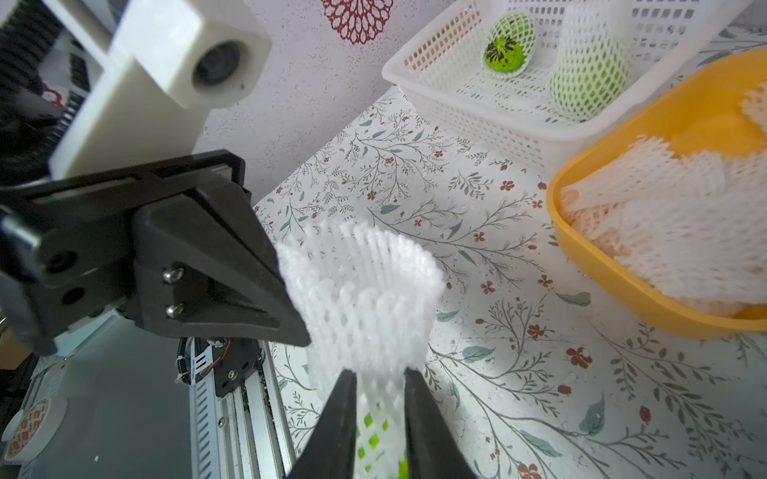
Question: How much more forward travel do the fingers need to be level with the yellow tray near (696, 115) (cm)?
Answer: 23.5 centimeters

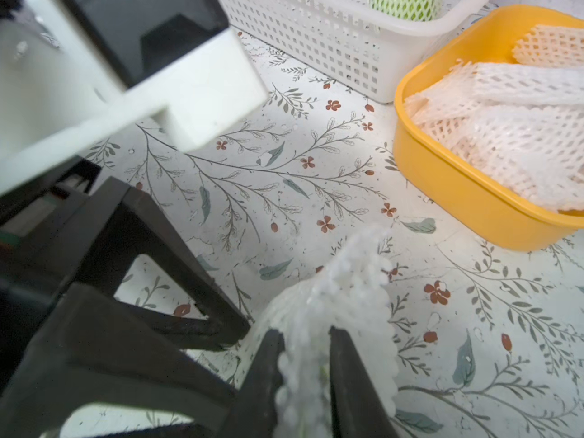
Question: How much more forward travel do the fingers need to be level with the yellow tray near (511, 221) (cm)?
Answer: 10.6 centimeters

